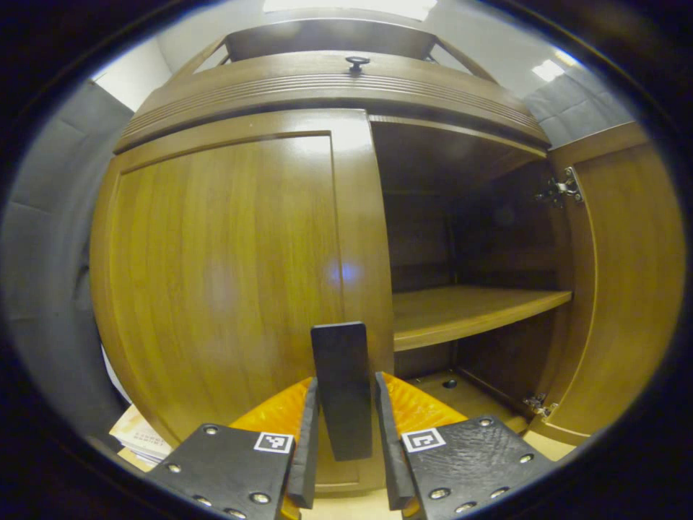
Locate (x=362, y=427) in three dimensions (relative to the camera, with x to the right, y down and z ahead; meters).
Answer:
(0.013, 0.139, 0.128)

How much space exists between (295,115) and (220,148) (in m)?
0.074

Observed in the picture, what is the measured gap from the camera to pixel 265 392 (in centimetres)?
15.1

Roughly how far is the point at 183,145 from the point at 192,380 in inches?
9.57

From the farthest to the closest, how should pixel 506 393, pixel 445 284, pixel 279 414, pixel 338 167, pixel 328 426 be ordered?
pixel 445 284, pixel 506 393, pixel 338 167, pixel 328 426, pixel 279 414

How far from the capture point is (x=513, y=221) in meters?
0.320

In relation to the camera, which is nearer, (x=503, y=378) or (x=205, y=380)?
(x=205, y=380)

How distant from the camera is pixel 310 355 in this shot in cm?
15.8

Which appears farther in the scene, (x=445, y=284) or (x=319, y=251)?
(x=445, y=284)

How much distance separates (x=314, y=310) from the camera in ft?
0.529

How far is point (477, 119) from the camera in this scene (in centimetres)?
19.1

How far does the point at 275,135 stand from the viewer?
164 mm

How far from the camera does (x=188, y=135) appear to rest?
0.152 m

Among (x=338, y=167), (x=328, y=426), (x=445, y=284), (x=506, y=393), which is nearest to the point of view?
(x=328, y=426)

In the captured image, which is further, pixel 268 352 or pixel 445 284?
pixel 445 284

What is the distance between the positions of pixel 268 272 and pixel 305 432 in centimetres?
12.1

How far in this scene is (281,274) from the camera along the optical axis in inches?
6.30

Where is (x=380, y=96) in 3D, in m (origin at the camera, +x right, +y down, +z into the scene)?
(0.035, -0.184, 0.173)

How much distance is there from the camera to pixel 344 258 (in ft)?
0.548

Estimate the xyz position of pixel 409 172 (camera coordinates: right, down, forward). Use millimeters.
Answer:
(105, -163, 348)

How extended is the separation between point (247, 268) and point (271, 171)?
87 mm

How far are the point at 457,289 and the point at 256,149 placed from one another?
0.418m

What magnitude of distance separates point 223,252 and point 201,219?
3.7cm
